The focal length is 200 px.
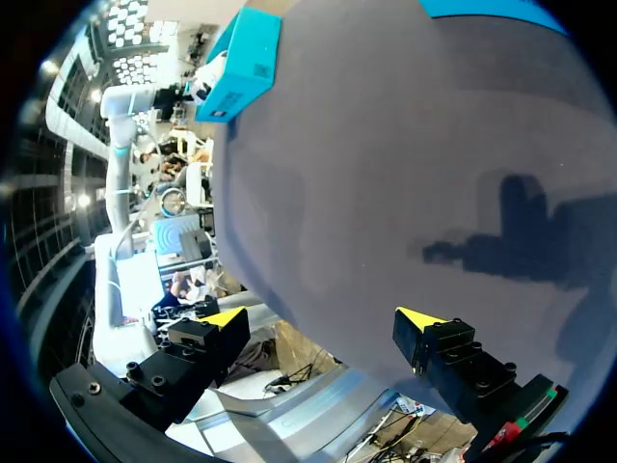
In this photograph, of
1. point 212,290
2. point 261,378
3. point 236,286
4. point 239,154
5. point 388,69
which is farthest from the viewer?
point 212,290

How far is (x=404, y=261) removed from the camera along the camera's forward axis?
0.26 meters

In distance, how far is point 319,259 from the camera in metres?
0.39

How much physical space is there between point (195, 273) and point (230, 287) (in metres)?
1.01

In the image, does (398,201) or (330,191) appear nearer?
(398,201)

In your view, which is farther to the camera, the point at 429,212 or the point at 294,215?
the point at 294,215

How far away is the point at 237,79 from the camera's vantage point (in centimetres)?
34.7

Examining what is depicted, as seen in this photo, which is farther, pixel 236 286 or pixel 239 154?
pixel 236 286

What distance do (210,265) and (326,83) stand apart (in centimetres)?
324.8

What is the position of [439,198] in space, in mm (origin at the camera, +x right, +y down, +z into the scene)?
(140, -47, 211)

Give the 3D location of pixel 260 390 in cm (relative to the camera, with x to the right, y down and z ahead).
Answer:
(-88.8, 221.4, 222.0)

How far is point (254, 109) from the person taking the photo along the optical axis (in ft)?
1.59

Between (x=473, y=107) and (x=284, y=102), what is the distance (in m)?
0.39

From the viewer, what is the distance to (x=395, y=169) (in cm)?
24.5

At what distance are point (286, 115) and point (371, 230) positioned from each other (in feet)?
1.03

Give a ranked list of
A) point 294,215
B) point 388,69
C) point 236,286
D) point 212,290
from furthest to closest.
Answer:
1. point 212,290
2. point 236,286
3. point 294,215
4. point 388,69

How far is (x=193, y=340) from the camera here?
6.6 centimetres

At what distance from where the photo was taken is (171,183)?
103.72 inches

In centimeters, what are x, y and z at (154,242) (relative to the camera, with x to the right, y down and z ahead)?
(-266.4, 8.7, 241.4)

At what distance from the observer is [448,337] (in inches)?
2.50

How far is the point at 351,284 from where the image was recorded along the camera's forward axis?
336mm

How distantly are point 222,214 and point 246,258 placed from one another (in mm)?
282

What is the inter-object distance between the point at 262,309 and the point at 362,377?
44.45 inches
